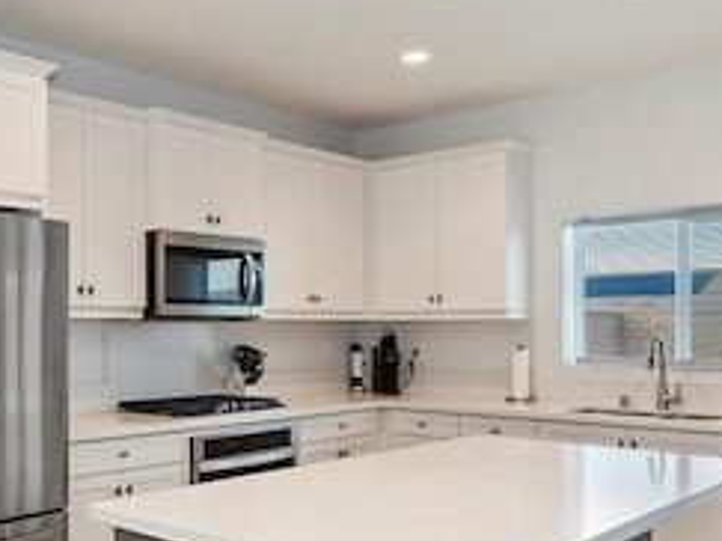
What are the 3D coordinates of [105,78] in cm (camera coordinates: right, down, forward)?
(-132, -98, 471)

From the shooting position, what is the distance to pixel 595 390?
5.29m

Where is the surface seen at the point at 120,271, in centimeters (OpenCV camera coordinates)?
(-114, 1, 430)

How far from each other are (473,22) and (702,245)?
180 centimetres

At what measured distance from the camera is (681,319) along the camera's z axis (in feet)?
16.9

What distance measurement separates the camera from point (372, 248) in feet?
19.4

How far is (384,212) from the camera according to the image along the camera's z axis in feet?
19.2

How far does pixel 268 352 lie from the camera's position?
5615 millimetres

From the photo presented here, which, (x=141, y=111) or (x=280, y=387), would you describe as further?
(x=280, y=387)

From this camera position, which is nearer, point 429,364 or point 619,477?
point 619,477

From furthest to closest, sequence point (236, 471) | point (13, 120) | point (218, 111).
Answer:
1. point (218, 111)
2. point (236, 471)
3. point (13, 120)

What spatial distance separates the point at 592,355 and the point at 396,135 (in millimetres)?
1899

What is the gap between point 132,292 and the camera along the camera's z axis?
14.3 ft

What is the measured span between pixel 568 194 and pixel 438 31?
5.01 ft

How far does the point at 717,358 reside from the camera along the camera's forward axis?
503 centimetres

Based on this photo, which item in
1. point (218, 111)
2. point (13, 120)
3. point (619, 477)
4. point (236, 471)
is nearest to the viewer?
point (619, 477)

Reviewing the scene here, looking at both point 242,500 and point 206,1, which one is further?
point 206,1

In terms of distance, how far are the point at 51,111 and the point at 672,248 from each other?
3229mm

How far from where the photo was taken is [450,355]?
587 centimetres

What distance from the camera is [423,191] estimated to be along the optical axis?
5.68 m

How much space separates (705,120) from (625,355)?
1.26 metres

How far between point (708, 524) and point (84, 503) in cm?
274

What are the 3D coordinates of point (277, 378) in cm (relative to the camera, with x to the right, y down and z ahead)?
(-52, 66, 567)
